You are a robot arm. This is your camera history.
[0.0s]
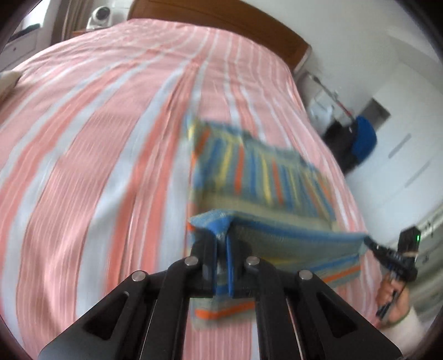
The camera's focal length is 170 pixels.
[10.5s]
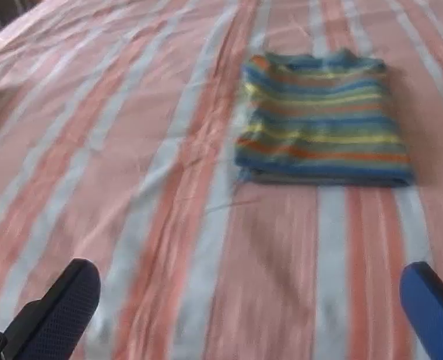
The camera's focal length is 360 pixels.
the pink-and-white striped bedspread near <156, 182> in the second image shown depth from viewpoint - 14.9 inches
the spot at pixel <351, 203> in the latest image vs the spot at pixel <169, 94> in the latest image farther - The spot at pixel <169, 94> in the latest image
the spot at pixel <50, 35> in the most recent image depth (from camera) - 28.7 inches
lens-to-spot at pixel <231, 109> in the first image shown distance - 17.0 inches
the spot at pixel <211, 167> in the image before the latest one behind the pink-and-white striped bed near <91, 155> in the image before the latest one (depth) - 3.5 inches
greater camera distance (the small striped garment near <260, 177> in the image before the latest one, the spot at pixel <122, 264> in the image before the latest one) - The small striped garment near <260, 177> in the image before the latest one
